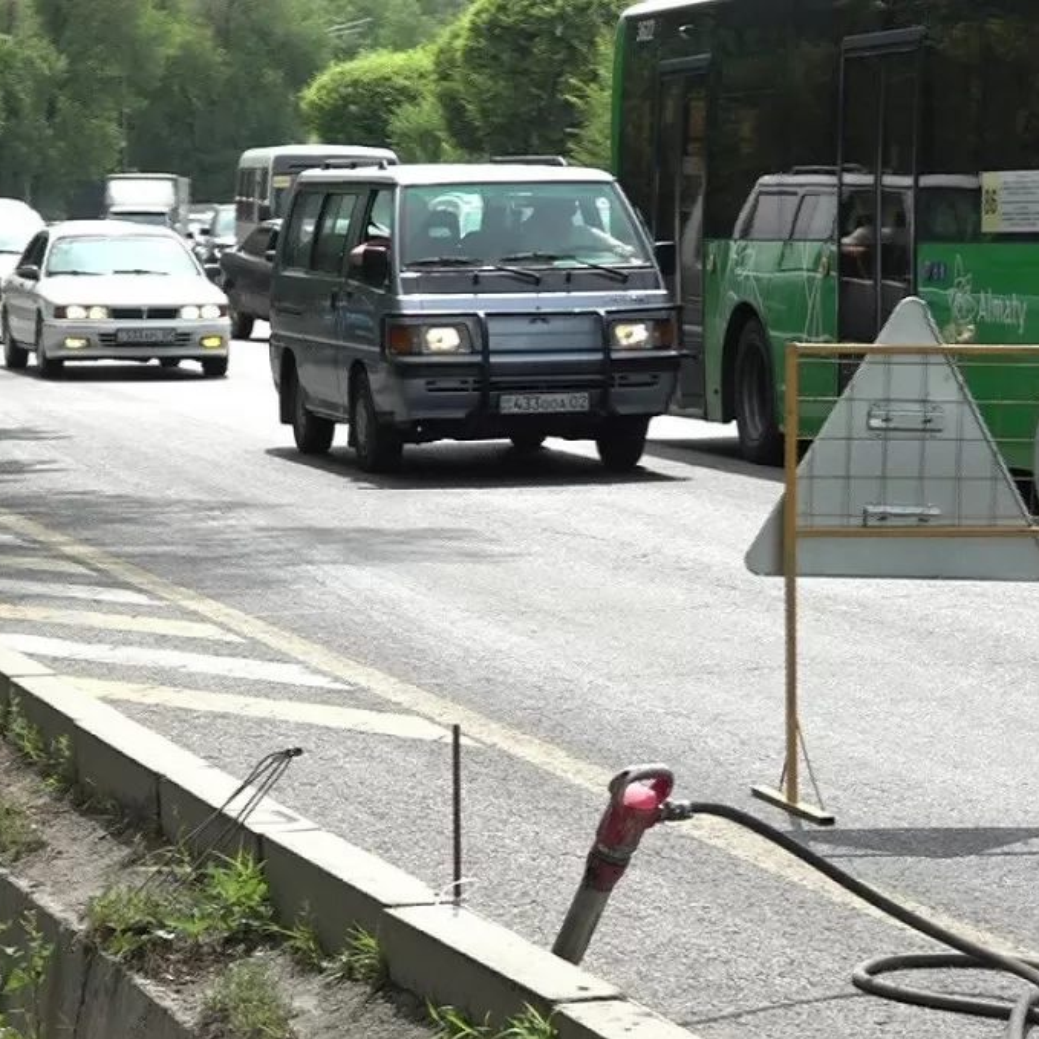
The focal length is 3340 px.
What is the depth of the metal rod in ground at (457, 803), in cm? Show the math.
Edges: (456, 723), (456, 905)
Real span ≈ 37.3 cm
Apparent span = 905 - 723 = 182 px
Depth = focal length * real span / apparent span = 3340 * 37.3 / 182 = 684.5 cm
